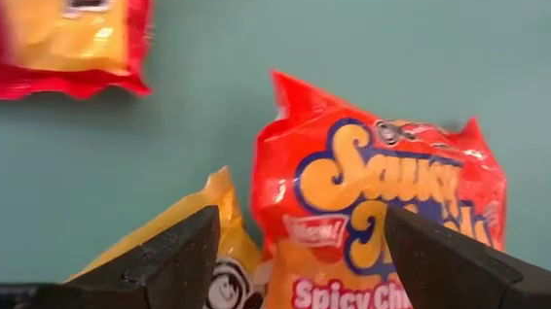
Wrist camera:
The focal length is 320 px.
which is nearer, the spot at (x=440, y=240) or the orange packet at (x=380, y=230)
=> spot at (x=440, y=240)
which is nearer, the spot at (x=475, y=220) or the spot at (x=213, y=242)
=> spot at (x=213, y=242)
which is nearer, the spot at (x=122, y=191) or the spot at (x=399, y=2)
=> spot at (x=122, y=191)
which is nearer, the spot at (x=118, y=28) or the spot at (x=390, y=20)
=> spot at (x=118, y=28)
